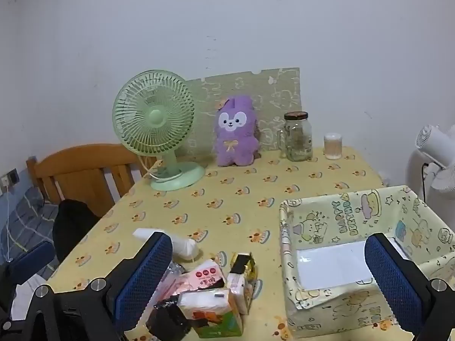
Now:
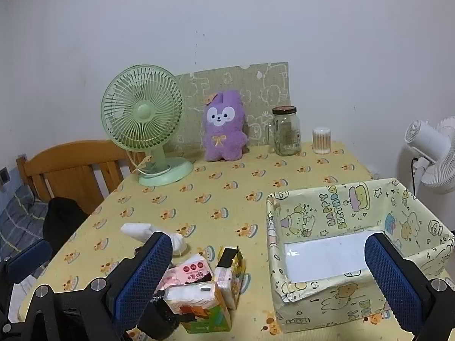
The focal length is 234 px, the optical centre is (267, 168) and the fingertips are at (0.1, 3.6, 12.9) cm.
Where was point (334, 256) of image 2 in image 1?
[345, 263]
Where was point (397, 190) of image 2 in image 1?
[408, 197]
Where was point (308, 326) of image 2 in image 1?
[319, 332]
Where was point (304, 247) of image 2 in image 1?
[315, 253]
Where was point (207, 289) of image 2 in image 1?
[220, 295]
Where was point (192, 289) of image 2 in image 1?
[206, 295]
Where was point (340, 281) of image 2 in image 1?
[352, 289]
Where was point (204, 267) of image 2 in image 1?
[217, 273]
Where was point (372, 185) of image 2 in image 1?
[384, 192]
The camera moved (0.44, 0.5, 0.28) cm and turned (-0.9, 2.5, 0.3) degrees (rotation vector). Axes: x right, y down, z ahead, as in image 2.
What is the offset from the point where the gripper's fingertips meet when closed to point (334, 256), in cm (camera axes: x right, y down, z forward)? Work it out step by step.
In image 1: (345, 263)
Lens distortion: too large to triangulate
Estimated depth ≈ 30.8 cm
Right of the camera ≈ 9.5 cm
Down from the camera ≈ 12.5 cm
Offset = (right, down, depth) − fingertips = (9.5, 12.5, 30.8) − (0.1, 3.6, 12.9) = (9.4, 8.9, 17.9) cm
If I closed now, would that point be between the fingertips? no
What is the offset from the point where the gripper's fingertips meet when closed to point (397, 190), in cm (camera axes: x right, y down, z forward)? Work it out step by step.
In image 1: (408, 197)
Lens distortion: too large to triangulate
Estimated depth ≈ 30.6 cm
Right of the camera ≈ 19.1 cm
Down from the camera ≈ 3.2 cm
Offset = (right, down, depth) − fingertips = (19.1, 3.2, 30.6) − (0.1, 3.6, 12.9) = (19.0, -0.4, 17.7) cm
If I closed now, would that point be between the fingertips? no
